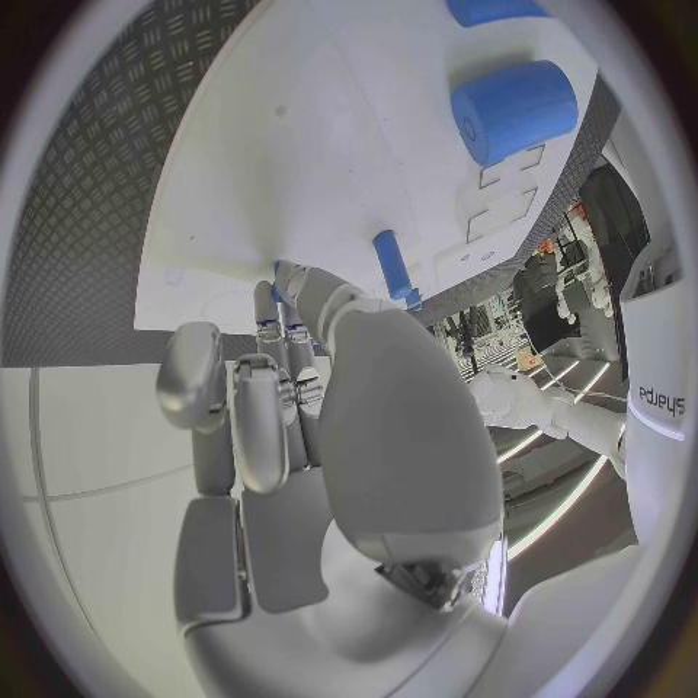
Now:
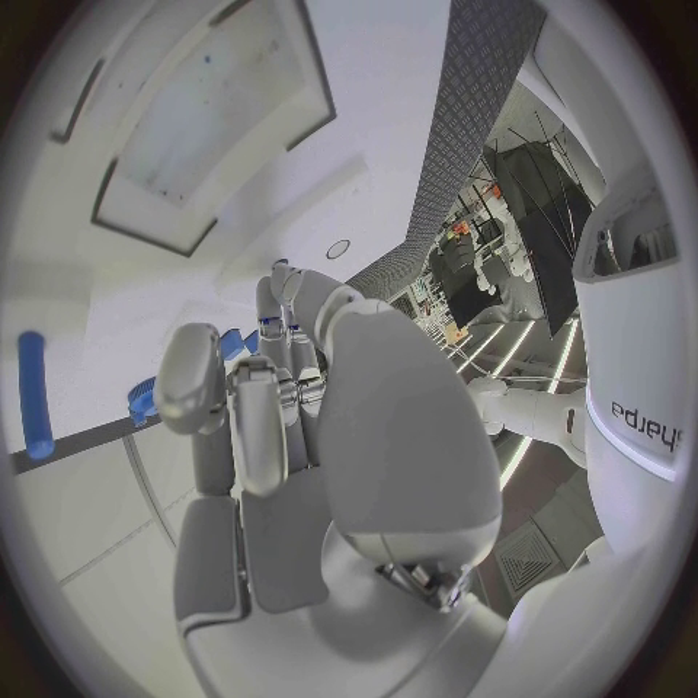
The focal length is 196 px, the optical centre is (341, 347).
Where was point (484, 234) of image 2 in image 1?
[568, 256]
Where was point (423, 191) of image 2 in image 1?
[537, 218]
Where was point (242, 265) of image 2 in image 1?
[451, 238]
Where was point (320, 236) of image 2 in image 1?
[487, 235]
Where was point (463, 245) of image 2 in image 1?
[546, 264]
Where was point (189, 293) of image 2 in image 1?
[422, 242]
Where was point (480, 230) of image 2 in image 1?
[564, 251]
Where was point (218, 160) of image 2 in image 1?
[494, 190]
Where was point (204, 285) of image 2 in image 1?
[430, 242]
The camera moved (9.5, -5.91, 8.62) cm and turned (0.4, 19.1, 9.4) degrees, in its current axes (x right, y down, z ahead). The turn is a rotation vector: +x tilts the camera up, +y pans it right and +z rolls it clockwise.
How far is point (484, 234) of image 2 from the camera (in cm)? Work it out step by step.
In image 1: (568, 256)
Lens distortion: too large to triangulate
Depth: about 155.5 cm
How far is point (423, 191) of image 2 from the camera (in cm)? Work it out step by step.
In image 1: (537, 218)
Lens distortion: too large to triangulate
Depth: about 15.0 cm
